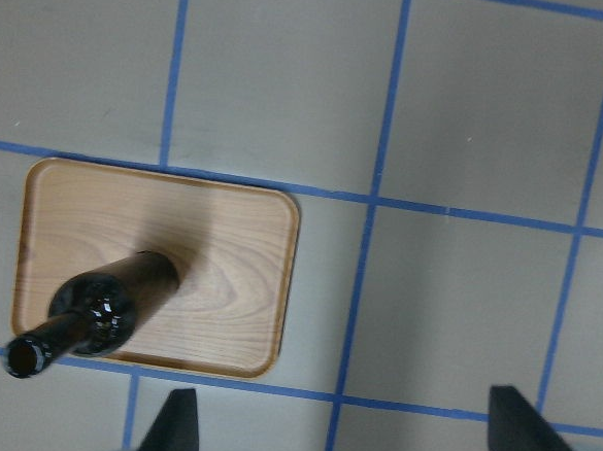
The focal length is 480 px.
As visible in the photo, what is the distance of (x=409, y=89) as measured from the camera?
0.54 metres

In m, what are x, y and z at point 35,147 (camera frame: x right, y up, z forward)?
(-0.301, 0.088, 0.540)

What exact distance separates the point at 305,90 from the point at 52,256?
1.140 ft

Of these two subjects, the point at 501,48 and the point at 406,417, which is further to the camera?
the point at 406,417

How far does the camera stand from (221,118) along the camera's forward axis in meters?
0.54

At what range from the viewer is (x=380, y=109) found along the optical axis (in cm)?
53.7

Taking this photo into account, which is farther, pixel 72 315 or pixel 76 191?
pixel 76 191

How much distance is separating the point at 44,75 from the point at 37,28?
0.169ft

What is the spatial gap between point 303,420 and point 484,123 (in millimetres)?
408

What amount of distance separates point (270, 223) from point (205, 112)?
0.476 feet

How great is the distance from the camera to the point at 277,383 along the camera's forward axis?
1.866 feet

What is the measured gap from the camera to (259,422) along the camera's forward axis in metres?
0.57

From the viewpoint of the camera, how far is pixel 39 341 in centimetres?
31.3

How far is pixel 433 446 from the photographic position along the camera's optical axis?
578 millimetres

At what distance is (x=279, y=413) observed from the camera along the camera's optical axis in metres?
0.57

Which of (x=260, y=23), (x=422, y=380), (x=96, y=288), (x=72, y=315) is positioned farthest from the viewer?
(x=422, y=380)

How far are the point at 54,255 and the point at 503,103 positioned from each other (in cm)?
54.1

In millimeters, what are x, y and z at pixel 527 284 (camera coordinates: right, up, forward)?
(265, -70, 558)

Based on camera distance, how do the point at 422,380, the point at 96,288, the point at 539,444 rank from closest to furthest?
the point at 539,444 < the point at 96,288 < the point at 422,380

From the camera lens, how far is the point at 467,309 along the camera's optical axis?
0.56 metres

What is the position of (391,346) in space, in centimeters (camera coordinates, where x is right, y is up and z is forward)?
(10.6, -14.4, 56.5)

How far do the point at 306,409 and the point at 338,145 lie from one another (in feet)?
1.03

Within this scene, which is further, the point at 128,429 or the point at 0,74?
the point at 128,429
